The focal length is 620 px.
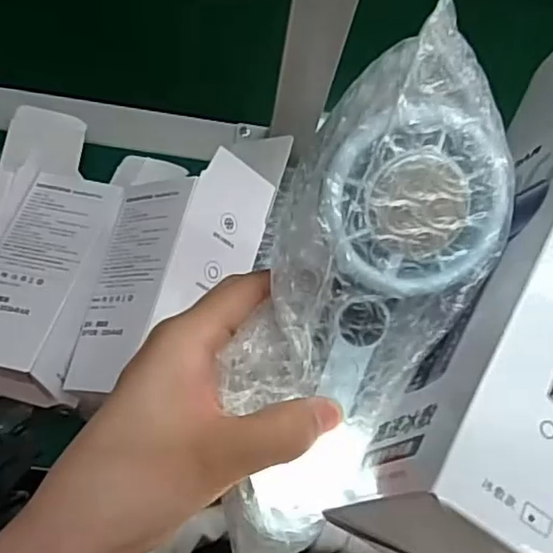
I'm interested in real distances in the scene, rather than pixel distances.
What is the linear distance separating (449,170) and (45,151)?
0.421 meters

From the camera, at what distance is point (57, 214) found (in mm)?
467

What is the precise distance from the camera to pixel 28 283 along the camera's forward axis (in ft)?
1.425

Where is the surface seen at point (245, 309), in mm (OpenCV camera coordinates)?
(-11, 12, 217)

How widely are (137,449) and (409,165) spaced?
0.392 ft

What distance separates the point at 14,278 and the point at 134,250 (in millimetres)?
88

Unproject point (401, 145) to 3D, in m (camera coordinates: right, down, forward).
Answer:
(0.035, -0.036, 0.178)

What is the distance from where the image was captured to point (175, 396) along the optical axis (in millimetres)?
197

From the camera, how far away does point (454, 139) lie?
18.1 centimetres

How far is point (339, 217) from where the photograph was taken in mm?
187

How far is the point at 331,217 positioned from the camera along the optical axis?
0.188 m

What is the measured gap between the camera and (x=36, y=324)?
41.3cm

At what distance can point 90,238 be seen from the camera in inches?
17.96

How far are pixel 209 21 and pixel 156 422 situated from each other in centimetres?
78.1

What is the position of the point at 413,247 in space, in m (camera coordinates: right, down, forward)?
(0.041, -0.008, 0.189)

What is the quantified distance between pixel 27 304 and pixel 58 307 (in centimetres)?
2.3

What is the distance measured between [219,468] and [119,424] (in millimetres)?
36

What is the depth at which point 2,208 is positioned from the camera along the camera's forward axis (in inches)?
18.19
